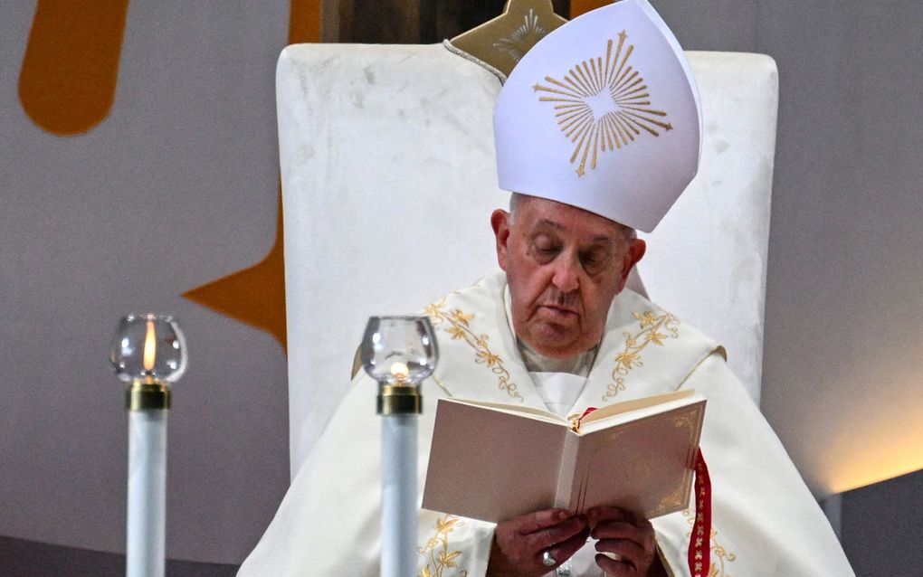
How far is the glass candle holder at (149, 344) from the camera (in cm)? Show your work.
Edges: (110, 352), (188, 352)
Physical size ≈ 8.7 cm
Apparent size = 188 - 110 = 78 px
Focal length ≈ 9350 px
Distance from the camera = focal length · physical size / apparent size = 9350 · 8.7 / 78 = 1042.9 cm
